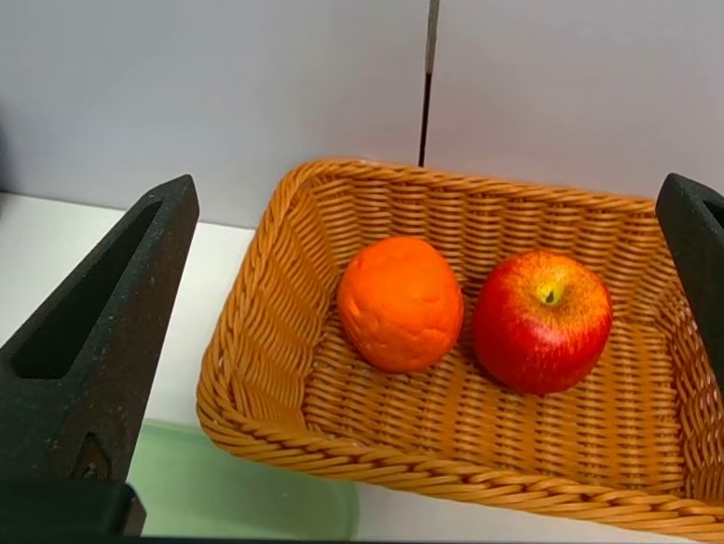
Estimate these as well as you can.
5 centimetres wide hole, the red apple pass or not
No.
Find the depth of the red apple. Use cm.
32.0 centimetres.
